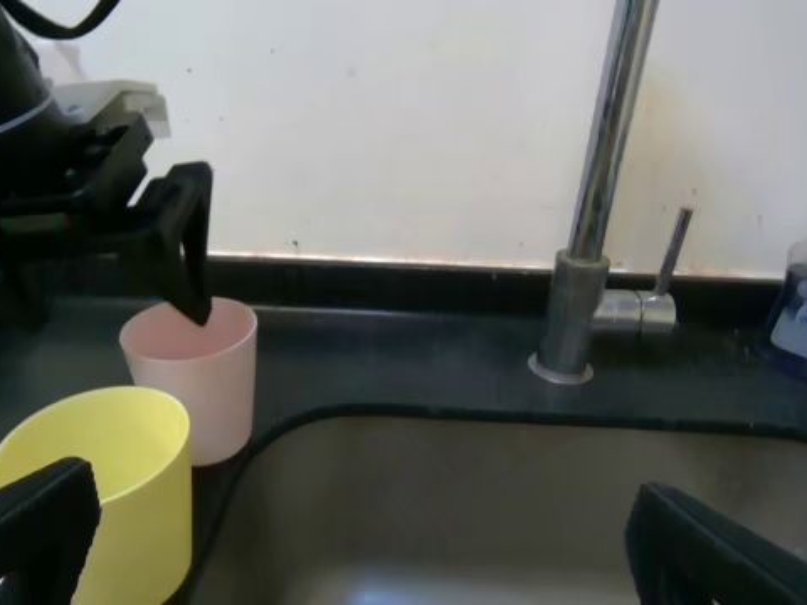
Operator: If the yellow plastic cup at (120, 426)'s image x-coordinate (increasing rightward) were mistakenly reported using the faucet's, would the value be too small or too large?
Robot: too large
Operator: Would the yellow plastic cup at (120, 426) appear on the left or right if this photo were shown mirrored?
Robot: right
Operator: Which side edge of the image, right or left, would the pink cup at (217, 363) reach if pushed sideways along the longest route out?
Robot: right
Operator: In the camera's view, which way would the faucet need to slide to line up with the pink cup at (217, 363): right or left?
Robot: left
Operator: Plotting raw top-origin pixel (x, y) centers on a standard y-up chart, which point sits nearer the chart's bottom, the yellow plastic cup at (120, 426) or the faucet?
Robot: the faucet
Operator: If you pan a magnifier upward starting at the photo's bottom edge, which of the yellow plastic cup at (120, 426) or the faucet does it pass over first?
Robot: the yellow plastic cup
